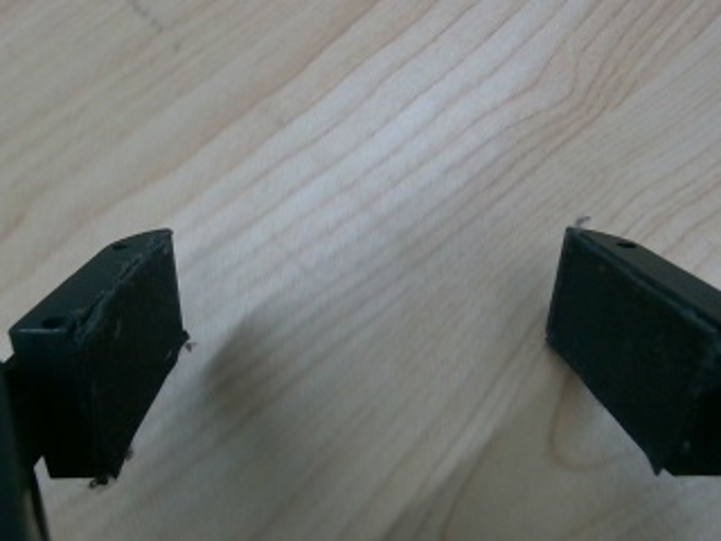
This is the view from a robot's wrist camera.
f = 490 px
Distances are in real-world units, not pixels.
* **line length point (713, 80) to point (183, 260):** 139 mm.
* **farther object (point (465, 161) | point (226, 490)):** Point (465, 161).
* **camera-to-point (183, 260) distance:** 119 mm.
* **depth to point (713, 80):** 126 mm.
* **point (485, 231) camera range:** 115 mm.
* **point (422, 346) depth:** 107 mm.
* **direct distance point (375, 120)–point (422, 346):** 61 mm.
